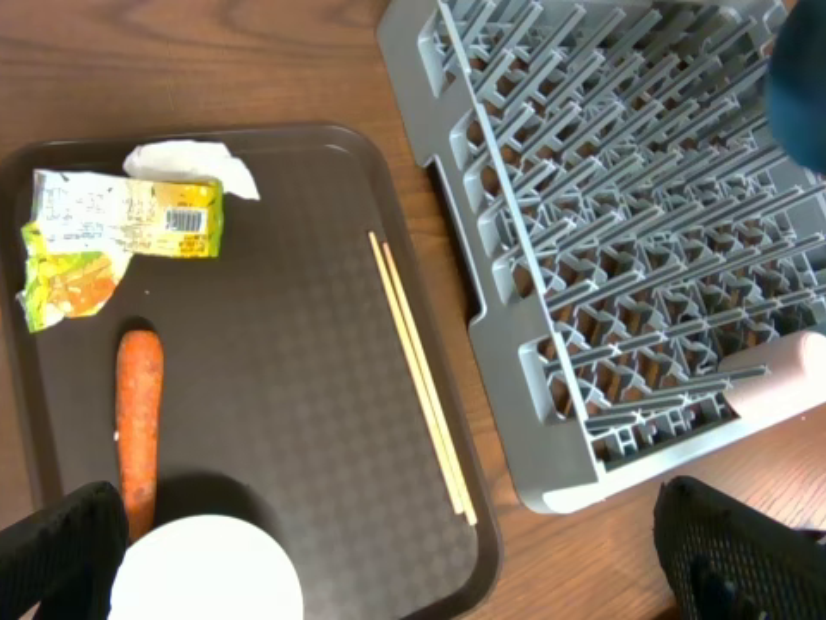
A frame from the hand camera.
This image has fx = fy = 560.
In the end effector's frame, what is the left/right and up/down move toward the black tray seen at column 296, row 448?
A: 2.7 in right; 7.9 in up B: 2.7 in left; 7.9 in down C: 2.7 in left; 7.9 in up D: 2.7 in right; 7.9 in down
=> B
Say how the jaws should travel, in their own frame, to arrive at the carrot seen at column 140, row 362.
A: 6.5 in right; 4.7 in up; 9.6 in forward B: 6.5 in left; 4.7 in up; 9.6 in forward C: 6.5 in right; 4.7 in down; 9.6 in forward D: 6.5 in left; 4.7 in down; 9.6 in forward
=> D
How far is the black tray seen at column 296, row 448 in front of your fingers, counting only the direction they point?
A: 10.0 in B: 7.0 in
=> A
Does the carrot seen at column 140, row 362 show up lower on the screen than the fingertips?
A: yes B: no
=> B
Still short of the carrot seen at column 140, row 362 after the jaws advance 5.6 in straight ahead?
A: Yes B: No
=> A
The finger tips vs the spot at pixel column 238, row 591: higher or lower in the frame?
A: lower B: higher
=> B
